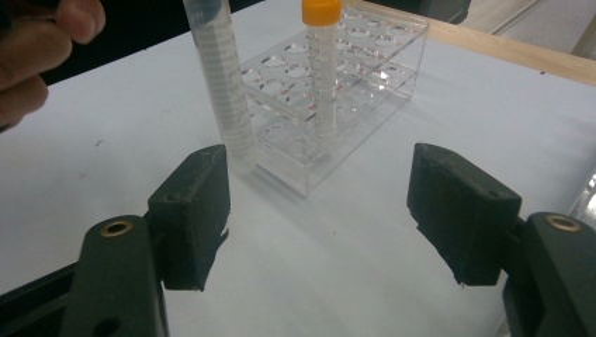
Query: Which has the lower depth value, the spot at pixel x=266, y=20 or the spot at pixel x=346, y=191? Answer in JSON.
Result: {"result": "spot at pixel x=346, y=191"}
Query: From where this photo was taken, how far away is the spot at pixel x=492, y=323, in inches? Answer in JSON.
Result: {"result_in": 6.3}
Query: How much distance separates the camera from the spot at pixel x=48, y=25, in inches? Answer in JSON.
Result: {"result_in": 5.4}
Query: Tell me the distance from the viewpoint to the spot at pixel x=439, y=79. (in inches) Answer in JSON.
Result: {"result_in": 12.4}
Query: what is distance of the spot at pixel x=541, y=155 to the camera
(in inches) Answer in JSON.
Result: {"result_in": 9.3}
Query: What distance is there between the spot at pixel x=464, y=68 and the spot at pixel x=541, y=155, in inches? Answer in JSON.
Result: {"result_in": 5.2}
